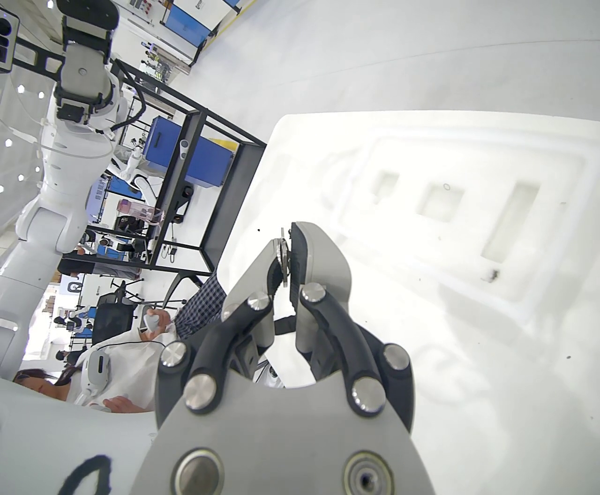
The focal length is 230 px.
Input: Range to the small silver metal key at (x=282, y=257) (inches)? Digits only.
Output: 4.5
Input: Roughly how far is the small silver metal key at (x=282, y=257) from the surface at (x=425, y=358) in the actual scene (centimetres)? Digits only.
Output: 31.5
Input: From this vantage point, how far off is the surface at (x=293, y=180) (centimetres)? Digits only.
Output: 60.4
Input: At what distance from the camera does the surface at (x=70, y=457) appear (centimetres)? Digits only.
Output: 25.7
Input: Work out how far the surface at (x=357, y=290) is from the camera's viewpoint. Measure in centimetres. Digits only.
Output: 40.3
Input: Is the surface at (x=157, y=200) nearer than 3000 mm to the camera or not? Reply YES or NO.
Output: YES
